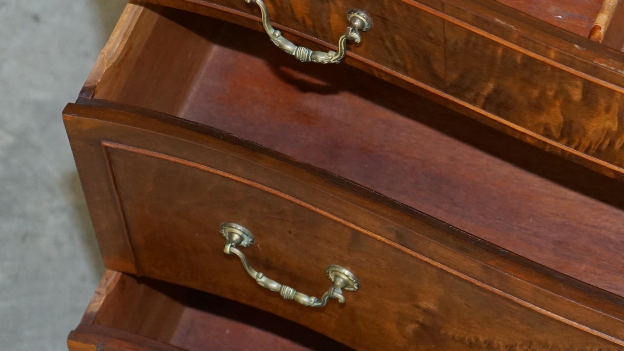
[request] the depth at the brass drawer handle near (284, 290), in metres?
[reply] 1.651 metres
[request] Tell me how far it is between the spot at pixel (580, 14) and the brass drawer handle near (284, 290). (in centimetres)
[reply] 32.6 centimetres
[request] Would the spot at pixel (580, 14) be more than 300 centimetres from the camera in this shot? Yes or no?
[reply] no
